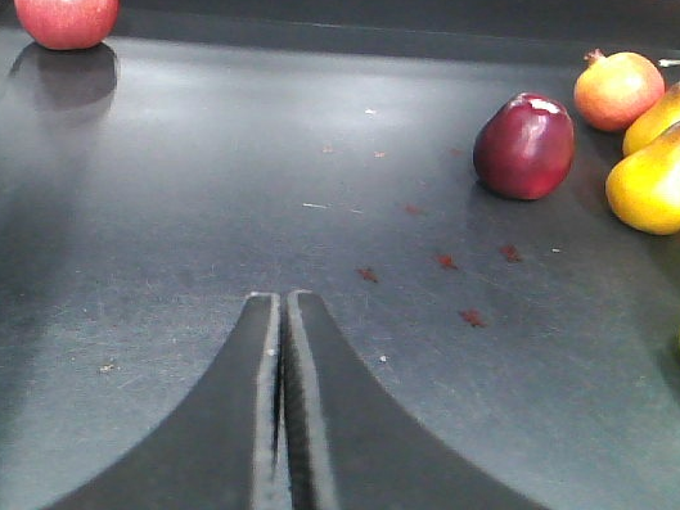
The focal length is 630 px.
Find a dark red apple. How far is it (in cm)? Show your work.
Pixel: (526, 144)
Opposite edges: (503, 194), (550, 99)
Apparent span = √((550 − 503)² + (194 − 99)²) = 106 px
Actual span ≈ 8.6 cm
Distance from the camera = focal length × actual span ÷ apparent span = 630 × 8.6 ÷ 106 = 51.1 cm
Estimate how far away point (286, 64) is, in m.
0.71
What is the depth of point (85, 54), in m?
0.68
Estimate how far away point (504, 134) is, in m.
0.52
